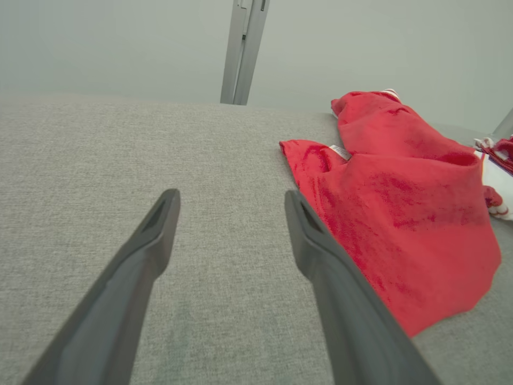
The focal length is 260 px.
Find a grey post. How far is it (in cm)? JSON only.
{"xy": [243, 47], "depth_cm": 62.7}
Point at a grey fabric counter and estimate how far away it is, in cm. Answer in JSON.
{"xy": [16, 214], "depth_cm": 17.5}
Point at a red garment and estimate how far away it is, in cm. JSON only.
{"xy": [395, 214], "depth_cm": 18.1}
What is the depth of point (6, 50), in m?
0.549
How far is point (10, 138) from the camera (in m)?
0.240
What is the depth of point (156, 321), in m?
0.140
